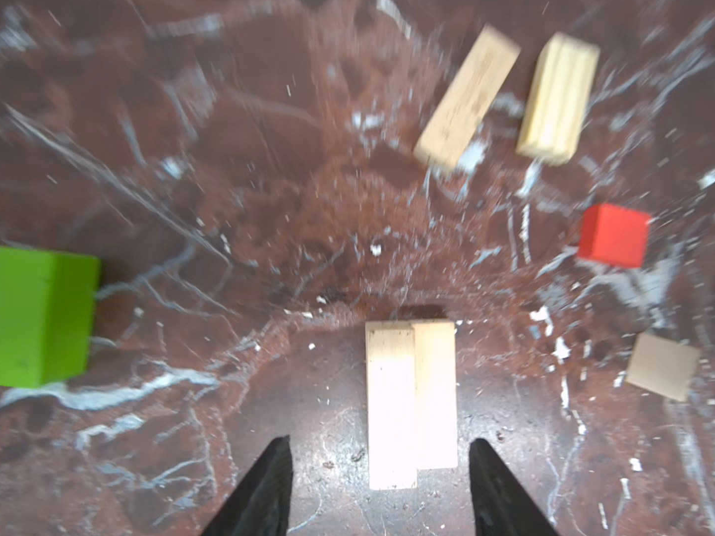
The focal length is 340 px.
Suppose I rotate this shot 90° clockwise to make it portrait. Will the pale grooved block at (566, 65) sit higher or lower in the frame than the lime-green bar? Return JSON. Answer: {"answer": "lower"}
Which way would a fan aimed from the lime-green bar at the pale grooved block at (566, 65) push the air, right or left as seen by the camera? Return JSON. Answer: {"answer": "right"}
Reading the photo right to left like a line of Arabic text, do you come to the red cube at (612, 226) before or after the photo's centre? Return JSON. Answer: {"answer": "before"}
